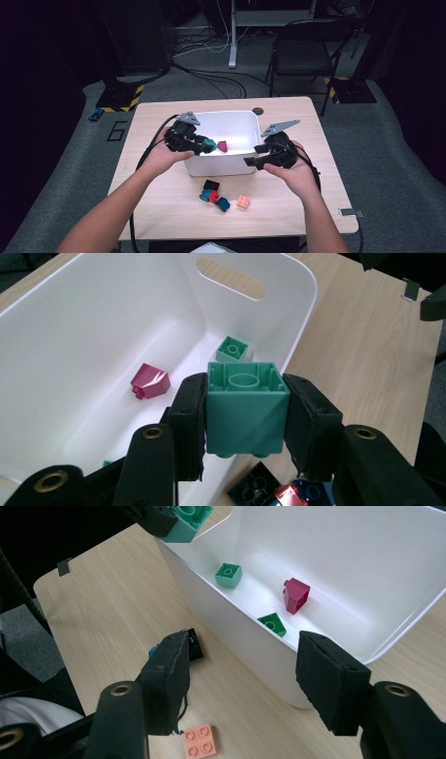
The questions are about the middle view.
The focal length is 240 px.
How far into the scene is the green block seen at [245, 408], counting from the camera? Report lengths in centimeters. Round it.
9
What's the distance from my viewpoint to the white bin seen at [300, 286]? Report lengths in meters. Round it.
0.22
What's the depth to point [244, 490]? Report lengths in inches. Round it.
9
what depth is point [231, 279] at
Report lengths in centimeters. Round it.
40
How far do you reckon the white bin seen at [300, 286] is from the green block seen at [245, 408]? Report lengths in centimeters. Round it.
17
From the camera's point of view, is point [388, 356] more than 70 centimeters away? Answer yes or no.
no
